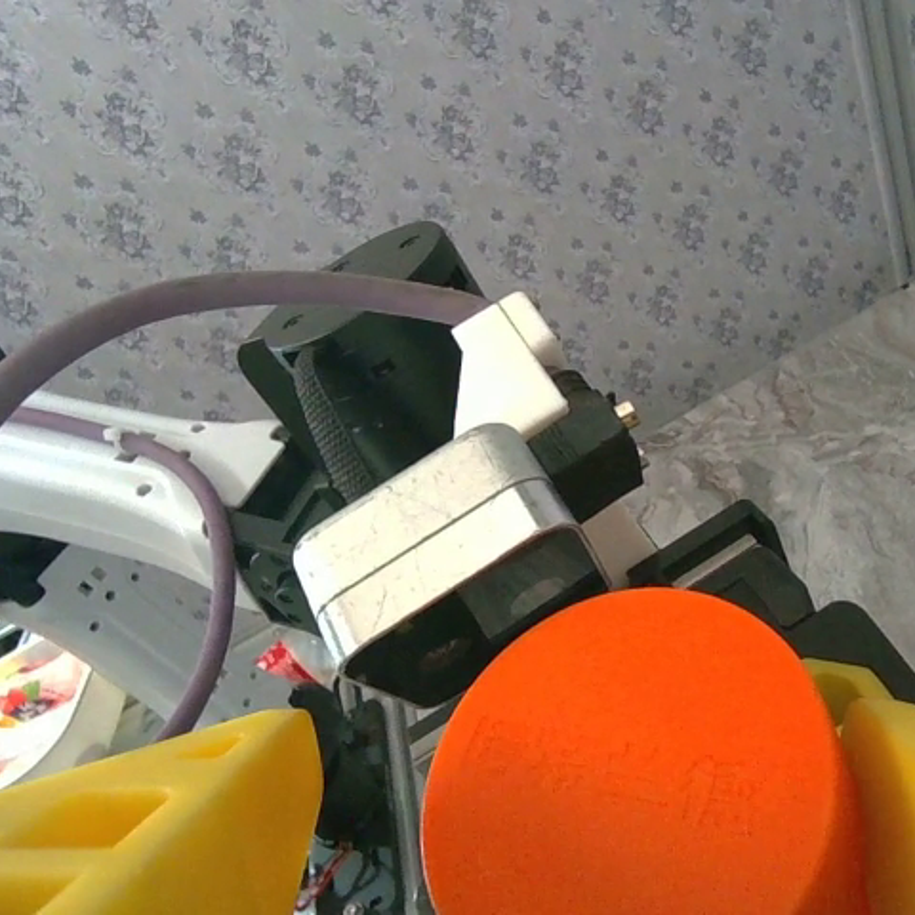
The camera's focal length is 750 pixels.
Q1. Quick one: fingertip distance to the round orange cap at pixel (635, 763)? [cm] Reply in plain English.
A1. The separation between the fingertips and the round orange cap at pixel (635, 763) measures 1.3 cm.

